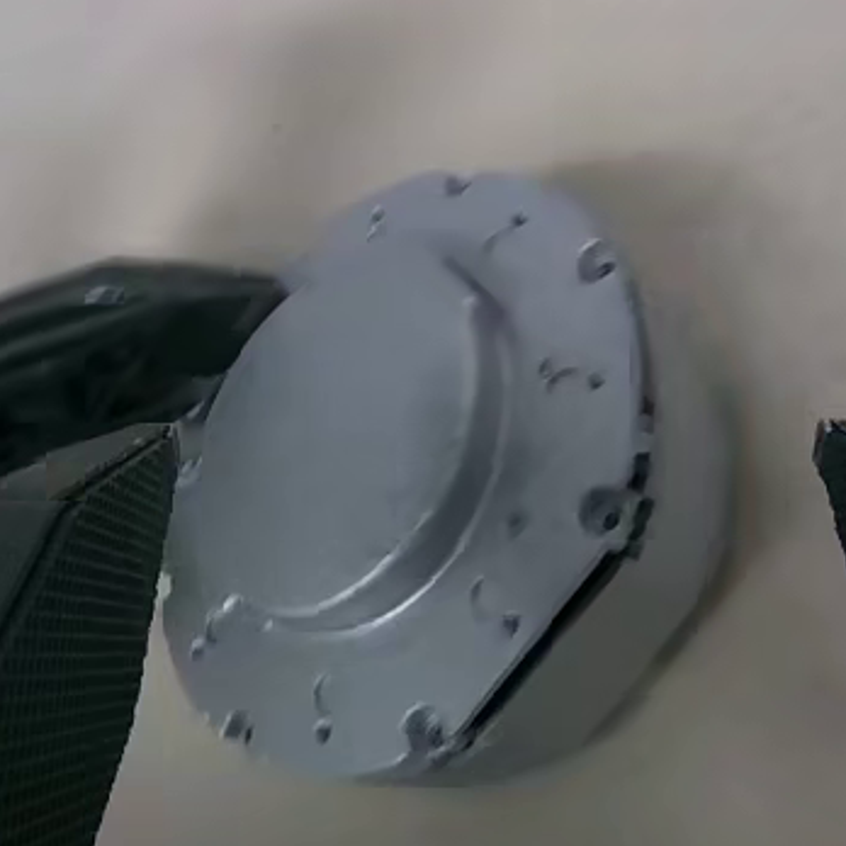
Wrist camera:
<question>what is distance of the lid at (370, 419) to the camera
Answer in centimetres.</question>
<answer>About 13.2 centimetres from the camera.</answer>
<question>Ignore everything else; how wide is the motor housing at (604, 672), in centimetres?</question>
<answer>Around 7.6 centimetres, I'd say.</answer>
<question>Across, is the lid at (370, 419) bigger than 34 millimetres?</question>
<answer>Yes.</answer>
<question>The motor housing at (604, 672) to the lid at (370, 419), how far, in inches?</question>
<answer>roughly 1.8 inches</answer>
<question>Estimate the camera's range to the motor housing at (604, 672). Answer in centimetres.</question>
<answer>I'd say 12.2 centimetres.</answer>
